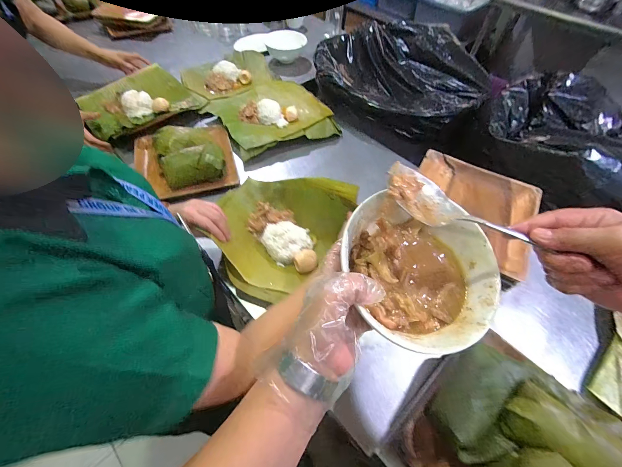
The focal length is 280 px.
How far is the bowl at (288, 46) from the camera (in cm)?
124.7
